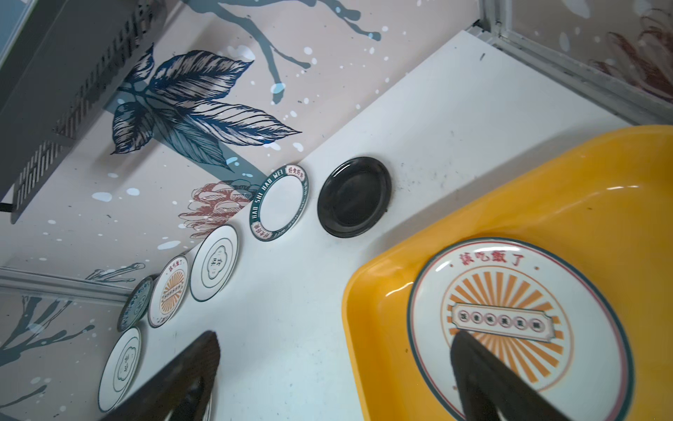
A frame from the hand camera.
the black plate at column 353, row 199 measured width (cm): 14.7
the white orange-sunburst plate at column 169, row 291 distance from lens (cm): 66.1
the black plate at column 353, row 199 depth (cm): 43.5
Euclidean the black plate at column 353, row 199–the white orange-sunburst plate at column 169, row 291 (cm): 59.7
